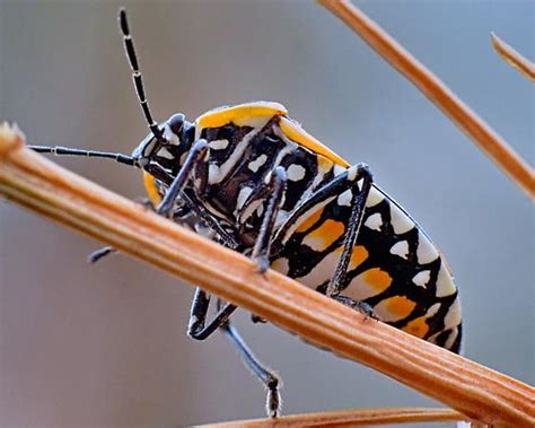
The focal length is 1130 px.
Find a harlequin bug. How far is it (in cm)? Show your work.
Position in the image: (289, 217)
Opposite edges: (32, 146), (458, 322)
Apparent size = √((458 - 32)² + (322 - 146)²) = 461 px
Physical size ≈ 1.2 cm
Distance from the camera = focal length · physical size / apparent size = 1130 · 1.2 / 461 = 2.9 cm
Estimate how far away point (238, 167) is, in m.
0.030
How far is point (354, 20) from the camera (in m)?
0.021
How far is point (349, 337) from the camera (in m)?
0.019
